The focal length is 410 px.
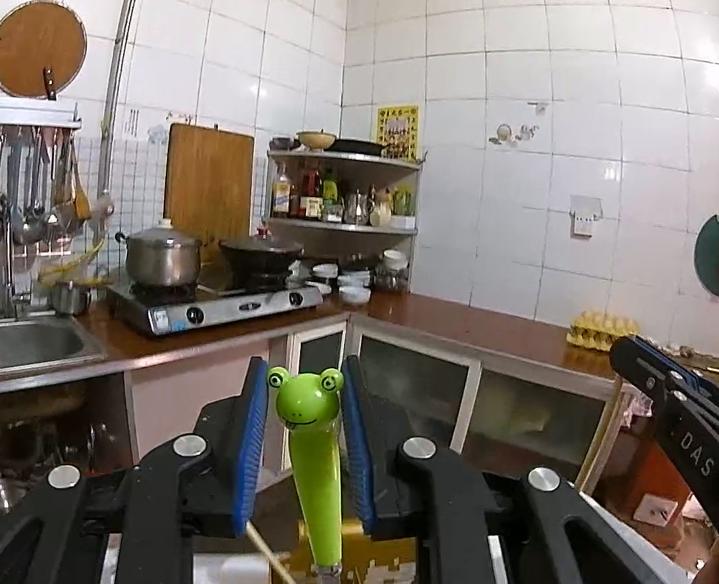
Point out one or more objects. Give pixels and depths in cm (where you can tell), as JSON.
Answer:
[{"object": "wooden chopstick", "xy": [280, 570], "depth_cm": 27.9}, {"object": "frog-headed green fork", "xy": [312, 471]}]

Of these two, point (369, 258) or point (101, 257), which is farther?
point (369, 258)

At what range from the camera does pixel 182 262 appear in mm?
1163

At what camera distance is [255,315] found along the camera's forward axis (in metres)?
1.300

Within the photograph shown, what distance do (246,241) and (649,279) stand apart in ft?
5.469

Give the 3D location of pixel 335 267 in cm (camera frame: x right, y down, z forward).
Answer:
(-12.3, -12.4, 209.5)

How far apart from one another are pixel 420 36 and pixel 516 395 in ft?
5.862

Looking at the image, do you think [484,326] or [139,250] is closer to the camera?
[139,250]

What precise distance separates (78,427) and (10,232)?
0.689 meters

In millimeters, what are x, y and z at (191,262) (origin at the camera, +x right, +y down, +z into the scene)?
(-515, -87, 1197)

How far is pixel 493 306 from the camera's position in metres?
1.871

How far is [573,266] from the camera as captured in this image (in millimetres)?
1634

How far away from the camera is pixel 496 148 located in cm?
176.4

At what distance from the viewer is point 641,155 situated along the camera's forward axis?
1.382m

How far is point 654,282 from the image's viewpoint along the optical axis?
141.9cm

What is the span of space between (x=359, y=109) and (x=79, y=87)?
149.8 centimetres

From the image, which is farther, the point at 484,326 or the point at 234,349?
the point at 484,326

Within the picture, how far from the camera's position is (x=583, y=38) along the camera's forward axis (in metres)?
1.415
